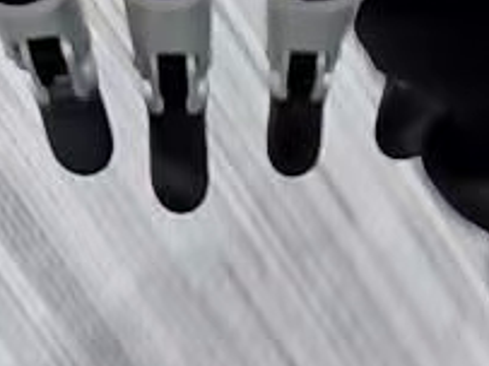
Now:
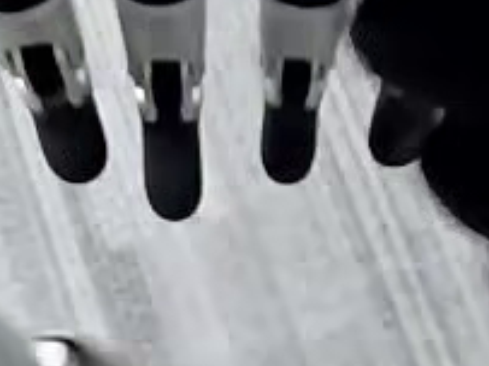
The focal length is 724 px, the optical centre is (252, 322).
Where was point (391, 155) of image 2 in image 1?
on the gripper
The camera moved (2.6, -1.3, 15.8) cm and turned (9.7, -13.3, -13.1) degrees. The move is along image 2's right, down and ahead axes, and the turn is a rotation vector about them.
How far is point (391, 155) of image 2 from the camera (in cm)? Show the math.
Match in image 1: it moves with the camera, so can't triangulate
Estimated depth ≈ 16.4 cm
